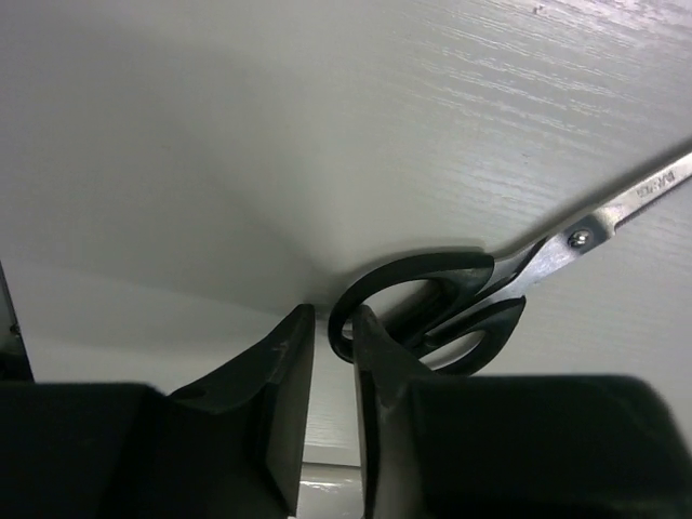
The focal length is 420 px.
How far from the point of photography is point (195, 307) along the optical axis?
0.15 metres

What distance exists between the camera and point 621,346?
0.17 metres

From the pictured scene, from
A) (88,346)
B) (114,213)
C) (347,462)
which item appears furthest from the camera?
(347,462)

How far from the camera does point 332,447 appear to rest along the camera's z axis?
0.712 ft

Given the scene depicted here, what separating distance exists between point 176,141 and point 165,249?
0.04m

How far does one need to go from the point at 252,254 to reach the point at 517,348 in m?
0.11

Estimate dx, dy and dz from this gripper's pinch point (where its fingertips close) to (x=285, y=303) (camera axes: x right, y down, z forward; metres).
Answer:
(-0.017, -0.003, 0.002)

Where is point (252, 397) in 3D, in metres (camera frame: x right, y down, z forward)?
(-0.016, 0.021, 0.068)

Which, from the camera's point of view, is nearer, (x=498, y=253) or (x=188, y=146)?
(x=188, y=146)

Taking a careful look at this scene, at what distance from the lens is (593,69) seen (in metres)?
0.10

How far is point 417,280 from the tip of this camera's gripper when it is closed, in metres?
0.03

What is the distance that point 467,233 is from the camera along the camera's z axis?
134 millimetres

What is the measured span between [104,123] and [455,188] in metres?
0.10

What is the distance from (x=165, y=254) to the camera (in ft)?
0.45

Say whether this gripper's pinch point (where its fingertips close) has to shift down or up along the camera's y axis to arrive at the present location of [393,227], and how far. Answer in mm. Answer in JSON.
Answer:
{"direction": "up", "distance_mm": 28}

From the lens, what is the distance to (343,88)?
0.10 meters

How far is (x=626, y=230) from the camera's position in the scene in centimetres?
13.6

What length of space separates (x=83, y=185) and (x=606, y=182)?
15.2cm

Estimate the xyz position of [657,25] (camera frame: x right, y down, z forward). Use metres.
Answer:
(0.073, -0.056, 0.098)

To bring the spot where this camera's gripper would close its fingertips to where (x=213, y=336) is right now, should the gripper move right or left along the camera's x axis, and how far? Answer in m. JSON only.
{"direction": "left", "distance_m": 0.046}

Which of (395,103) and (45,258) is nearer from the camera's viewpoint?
(395,103)

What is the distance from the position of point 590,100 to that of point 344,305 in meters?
0.09

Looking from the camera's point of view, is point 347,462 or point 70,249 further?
point 347,462

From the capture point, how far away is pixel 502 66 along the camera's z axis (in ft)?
0.34

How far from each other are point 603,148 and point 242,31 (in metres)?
0.10

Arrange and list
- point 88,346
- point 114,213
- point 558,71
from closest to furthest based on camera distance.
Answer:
1. point 558,71
2. point 114,213
3. point 88,346

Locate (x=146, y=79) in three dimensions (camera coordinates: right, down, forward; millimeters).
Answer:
(-49, -45, 102)
